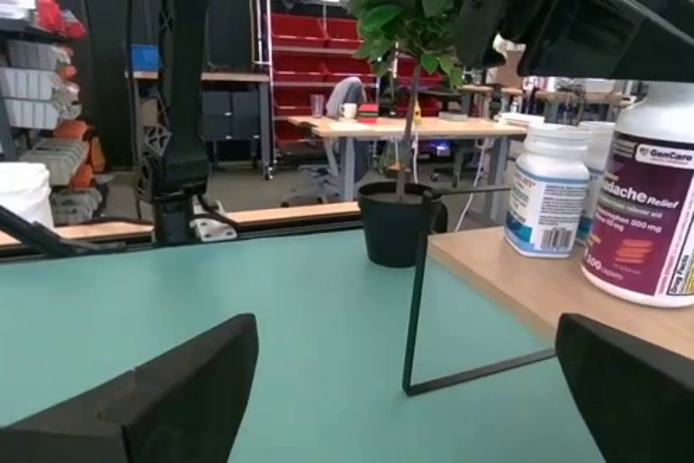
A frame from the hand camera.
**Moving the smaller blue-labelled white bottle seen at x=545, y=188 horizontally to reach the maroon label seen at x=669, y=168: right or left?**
right

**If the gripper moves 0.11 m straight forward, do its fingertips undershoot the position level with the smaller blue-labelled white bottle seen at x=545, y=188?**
Yes.

